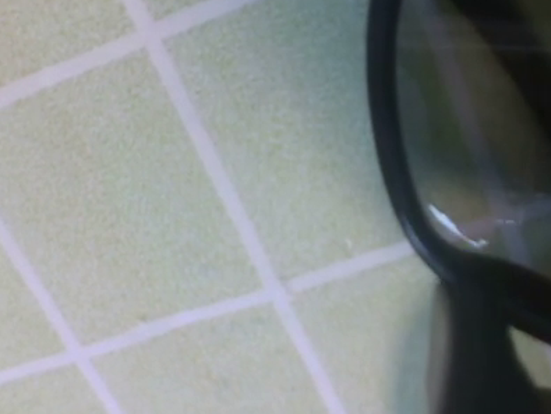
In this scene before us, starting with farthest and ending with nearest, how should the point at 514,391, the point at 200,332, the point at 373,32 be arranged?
the point at 200,332
the point at 373,32
the point at 514,391

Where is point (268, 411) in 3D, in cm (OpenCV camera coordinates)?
(-0.1, 3.8, 16.0)

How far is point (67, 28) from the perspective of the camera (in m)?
0.13

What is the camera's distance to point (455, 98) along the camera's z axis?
0.13 meters

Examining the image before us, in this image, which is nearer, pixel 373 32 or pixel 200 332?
pixel 373 32

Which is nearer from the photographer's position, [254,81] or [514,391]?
[514,391]

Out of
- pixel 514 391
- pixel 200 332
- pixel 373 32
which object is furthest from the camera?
pixel 200 332

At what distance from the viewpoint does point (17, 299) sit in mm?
155

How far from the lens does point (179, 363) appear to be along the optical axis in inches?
6.18

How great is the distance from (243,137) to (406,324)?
44 millimetres

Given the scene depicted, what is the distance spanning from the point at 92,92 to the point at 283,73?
3.1 centimetres

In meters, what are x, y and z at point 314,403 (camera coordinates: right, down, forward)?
(0.007, 0.036, 0.158)

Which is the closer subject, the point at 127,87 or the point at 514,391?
the point at 514,391

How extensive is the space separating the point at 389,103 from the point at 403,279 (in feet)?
0.11

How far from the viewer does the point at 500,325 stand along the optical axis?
0.10m

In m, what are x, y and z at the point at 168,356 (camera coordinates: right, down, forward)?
(-0.020, 0.028, 0.157)

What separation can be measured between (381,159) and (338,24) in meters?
0.02

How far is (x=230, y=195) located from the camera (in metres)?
0.14

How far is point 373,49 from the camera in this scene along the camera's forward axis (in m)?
0.13

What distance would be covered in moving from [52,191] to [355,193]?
0.05 m

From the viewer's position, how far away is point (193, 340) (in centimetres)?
15.5

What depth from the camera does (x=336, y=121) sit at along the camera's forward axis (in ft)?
0.44
